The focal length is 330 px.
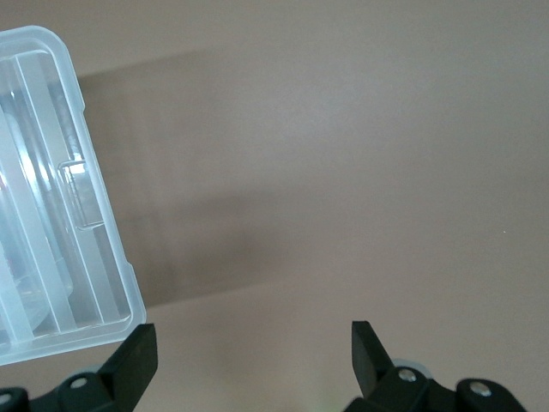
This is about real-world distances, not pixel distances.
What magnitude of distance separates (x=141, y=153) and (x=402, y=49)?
478mm

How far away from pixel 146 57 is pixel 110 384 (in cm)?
56.2

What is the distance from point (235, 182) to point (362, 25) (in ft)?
1.10

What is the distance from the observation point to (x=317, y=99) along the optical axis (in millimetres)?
563

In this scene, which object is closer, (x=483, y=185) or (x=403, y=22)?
(x=403, y=22)

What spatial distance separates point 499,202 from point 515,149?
0.09m

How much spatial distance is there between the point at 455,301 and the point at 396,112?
1.208 feet

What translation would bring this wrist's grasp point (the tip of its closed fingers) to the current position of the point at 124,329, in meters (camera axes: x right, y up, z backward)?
(-0.198, -0.108, -0.290)

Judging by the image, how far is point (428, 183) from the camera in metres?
0.58

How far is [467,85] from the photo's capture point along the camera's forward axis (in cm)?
55.8

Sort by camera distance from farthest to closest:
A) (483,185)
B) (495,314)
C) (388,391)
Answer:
(495,314) → (483,185) → (388,391)

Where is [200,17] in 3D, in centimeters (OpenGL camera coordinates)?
(-12.6, 31.2, -54.2)

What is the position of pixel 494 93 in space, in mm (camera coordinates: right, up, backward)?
(371, 195, -560)

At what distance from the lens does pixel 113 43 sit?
548 millimetres

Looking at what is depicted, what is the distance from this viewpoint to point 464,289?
0.62 m

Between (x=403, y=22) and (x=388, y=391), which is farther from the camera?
(x=403, y=22)

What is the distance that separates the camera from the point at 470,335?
632 millimetres

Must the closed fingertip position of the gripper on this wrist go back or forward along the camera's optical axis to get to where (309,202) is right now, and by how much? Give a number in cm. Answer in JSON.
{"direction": "forward", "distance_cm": 42.7}

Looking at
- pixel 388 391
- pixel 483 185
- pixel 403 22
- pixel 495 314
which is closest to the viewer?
pixel 388 391

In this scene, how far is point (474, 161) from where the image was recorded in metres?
0.58

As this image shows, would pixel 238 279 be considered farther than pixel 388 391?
Yes

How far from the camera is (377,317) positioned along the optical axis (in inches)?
24.67

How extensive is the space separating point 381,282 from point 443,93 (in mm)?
349

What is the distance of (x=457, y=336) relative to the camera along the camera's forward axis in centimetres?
63.3

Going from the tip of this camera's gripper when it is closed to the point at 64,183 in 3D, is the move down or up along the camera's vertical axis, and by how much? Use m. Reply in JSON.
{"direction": "up", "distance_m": 0.093}

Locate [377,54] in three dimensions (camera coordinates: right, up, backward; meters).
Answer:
(0.167, 0.255, -0.550)

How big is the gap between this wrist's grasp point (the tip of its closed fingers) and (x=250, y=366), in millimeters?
543
